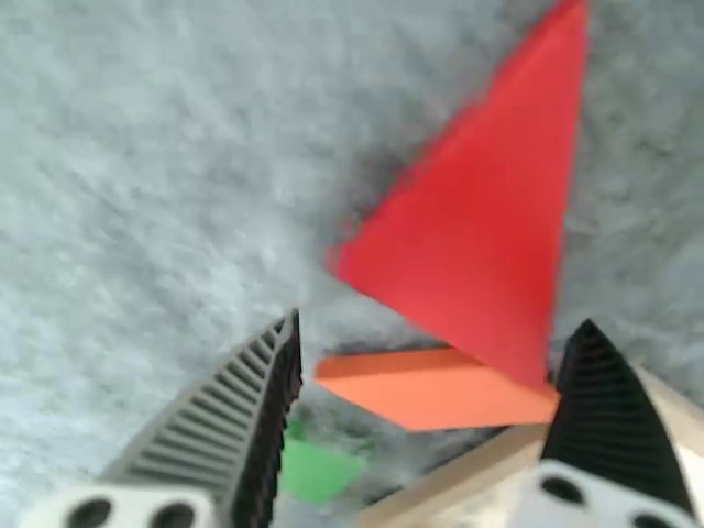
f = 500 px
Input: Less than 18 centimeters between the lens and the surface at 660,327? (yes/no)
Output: yes
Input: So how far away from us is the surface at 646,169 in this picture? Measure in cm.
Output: 10.3 centimeters, roughly.
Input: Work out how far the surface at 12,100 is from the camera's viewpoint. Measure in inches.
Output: Maybe 3.8 inches.
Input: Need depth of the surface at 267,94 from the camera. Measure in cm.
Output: It's about 9.5 centimeters away.
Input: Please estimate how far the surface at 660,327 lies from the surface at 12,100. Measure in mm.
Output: They're about 159 millimeters apart.
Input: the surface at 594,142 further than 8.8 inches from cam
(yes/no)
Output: no
